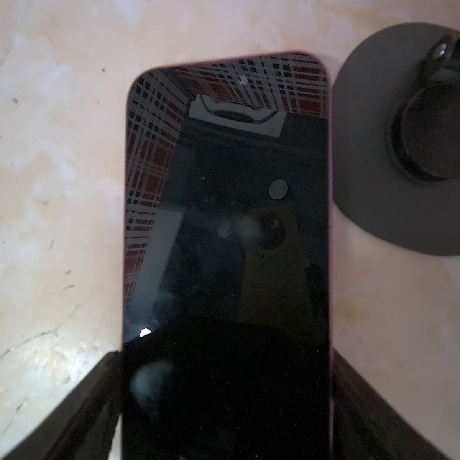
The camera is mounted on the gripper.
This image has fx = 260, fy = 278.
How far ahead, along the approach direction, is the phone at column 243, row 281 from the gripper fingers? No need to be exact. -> It's 1 cm.
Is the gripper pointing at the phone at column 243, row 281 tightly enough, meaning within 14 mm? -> No.
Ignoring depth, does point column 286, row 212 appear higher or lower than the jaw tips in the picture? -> In the picture, point column 286, row 212 appears higher than the jaw tips.
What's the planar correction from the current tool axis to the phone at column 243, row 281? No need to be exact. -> You'd move 1 cm to the right and 3 cm up.
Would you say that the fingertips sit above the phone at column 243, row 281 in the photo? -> No.
